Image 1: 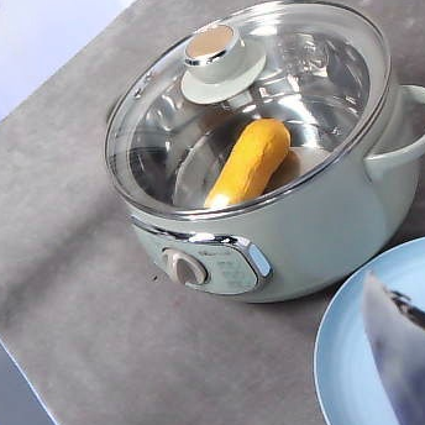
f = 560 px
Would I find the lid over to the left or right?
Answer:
right
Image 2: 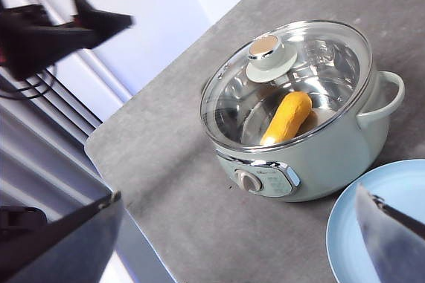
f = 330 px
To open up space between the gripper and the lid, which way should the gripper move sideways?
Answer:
left
